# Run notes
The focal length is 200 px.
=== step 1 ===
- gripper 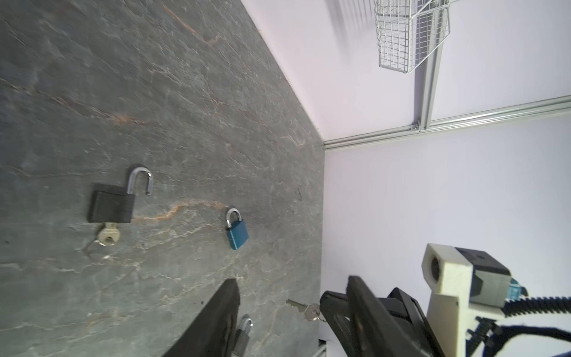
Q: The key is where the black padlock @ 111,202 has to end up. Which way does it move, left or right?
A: right
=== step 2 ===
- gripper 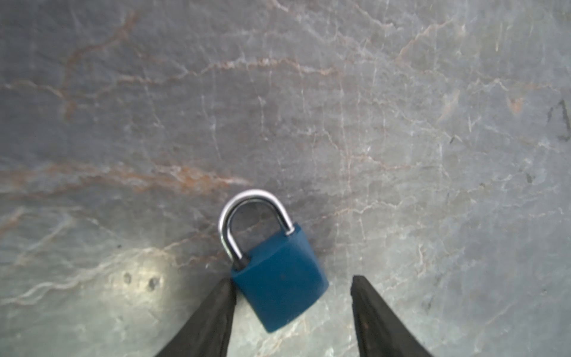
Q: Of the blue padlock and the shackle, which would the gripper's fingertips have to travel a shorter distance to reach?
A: the blue padlock
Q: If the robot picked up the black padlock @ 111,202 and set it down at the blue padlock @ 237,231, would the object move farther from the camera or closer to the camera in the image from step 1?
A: farther
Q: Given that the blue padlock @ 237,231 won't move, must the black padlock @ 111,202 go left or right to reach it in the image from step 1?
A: right
